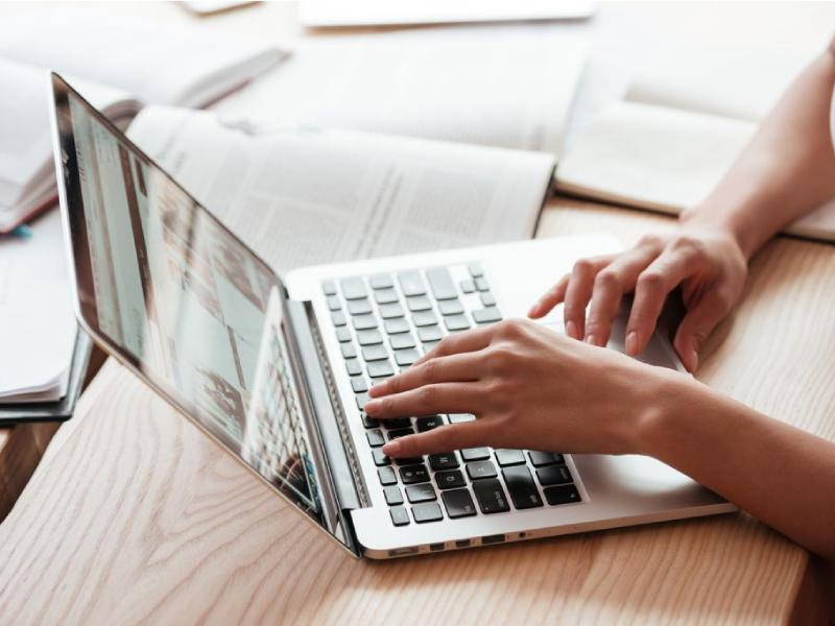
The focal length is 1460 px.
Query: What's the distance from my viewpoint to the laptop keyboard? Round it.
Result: Approximately 0.95 m.
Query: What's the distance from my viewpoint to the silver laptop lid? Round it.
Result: Approximately 0.83 m.
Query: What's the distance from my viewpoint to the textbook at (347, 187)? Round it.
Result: Approximately 1.10 m.
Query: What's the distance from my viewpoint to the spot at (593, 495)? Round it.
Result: Approximately 0.83 m.
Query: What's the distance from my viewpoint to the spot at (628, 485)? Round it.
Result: Approximately 0.83 m.
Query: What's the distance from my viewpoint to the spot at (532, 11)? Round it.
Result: Approximately 1.36 m.
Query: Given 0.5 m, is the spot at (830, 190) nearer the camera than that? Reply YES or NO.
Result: NO.
